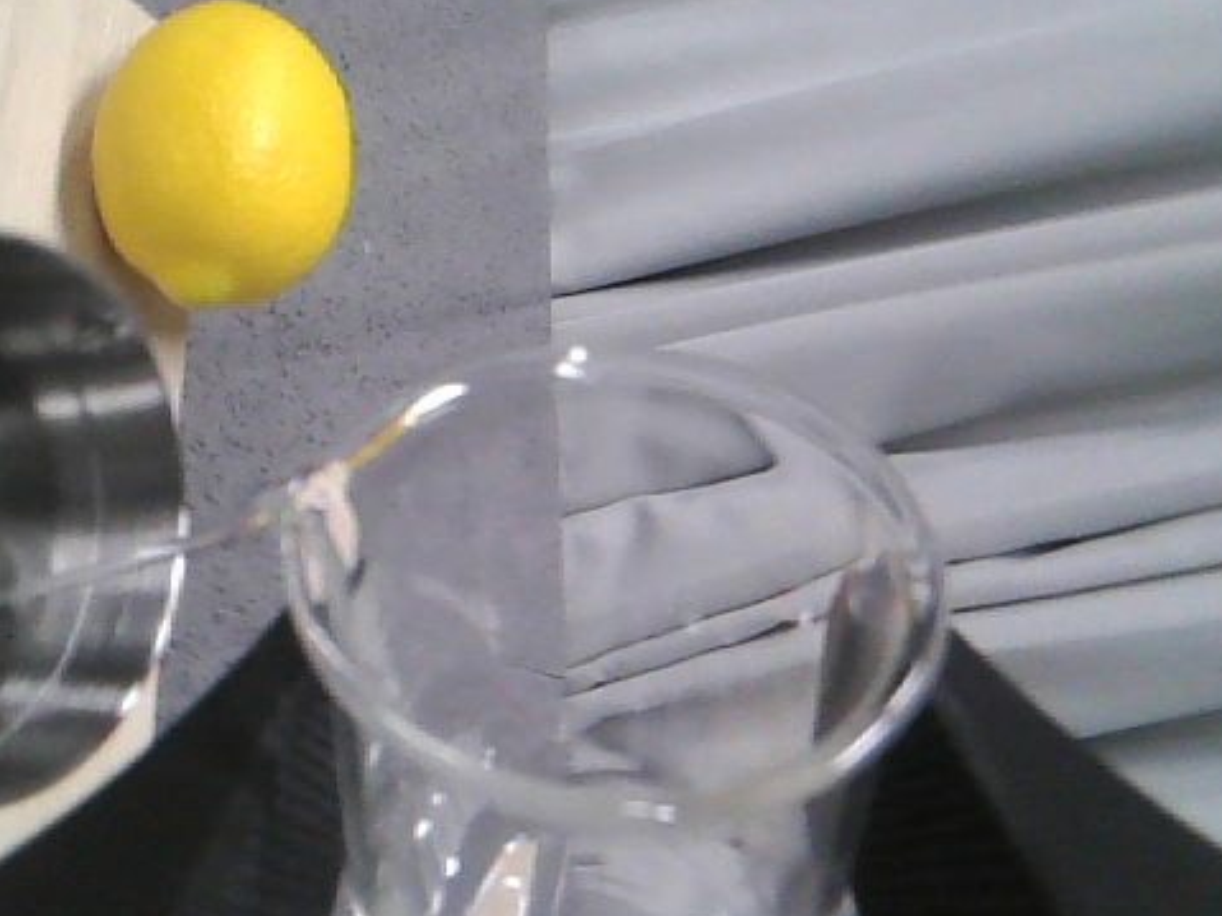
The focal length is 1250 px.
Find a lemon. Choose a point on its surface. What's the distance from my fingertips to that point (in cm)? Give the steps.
Where the fingertips would meet: at (624, 667), depth ≈ 11.7 cm
Lemon: at (225, 123), depth ≈ 30.9 cm
Ahead = object depth − fingertip depth = 30.9 − 11.7 = 19.2 cm
Right of the fingertips ≈ -9.7 cm
Down from the fingertips ≈ -8.2 cm
Total distance = √(ahead² + right² + down²) = √(19.2² + (-9.7)² + (-8.2)²) = 23.0 cm
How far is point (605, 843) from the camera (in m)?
0.078
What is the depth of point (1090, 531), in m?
0.553
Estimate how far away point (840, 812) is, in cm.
8.6
